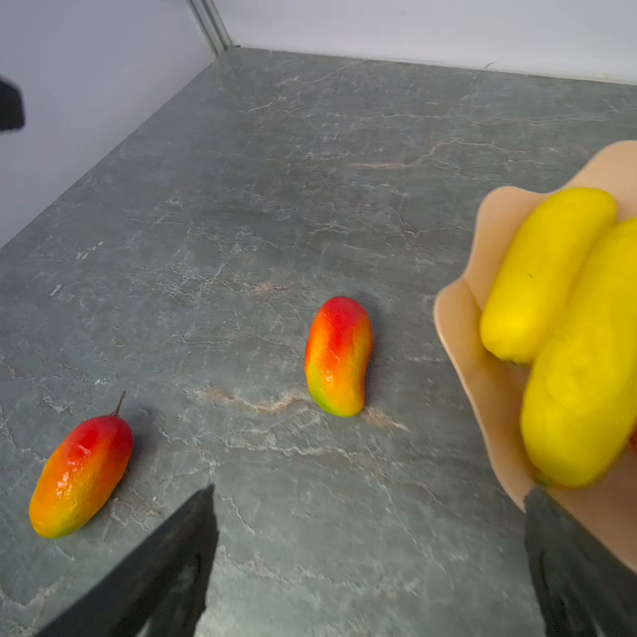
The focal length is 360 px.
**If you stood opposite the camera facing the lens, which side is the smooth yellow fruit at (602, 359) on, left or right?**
left

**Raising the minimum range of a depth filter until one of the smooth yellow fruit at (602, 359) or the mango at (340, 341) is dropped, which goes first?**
the smooth yellow fruit

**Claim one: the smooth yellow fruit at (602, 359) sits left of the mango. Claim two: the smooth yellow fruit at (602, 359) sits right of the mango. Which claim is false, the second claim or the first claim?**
the first claim

